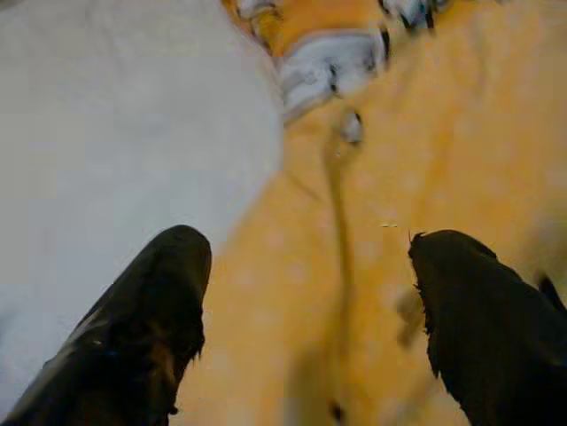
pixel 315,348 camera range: 15.6cm.
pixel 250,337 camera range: 17.0cm.
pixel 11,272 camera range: 29.5cm.
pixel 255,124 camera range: 35.0cm.
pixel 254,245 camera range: 20.9cm.
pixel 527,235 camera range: 16.0cm.
